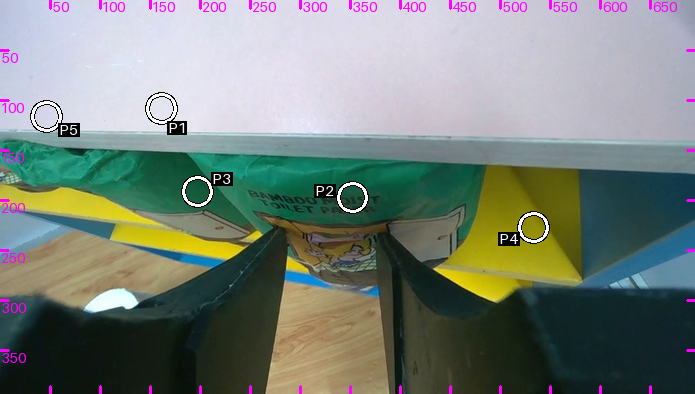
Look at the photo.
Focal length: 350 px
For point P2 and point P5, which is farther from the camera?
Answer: point P5
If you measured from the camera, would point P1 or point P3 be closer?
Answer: point P1
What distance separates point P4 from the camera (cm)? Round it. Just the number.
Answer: 19
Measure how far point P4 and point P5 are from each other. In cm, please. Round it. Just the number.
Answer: 22
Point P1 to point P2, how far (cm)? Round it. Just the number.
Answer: 6
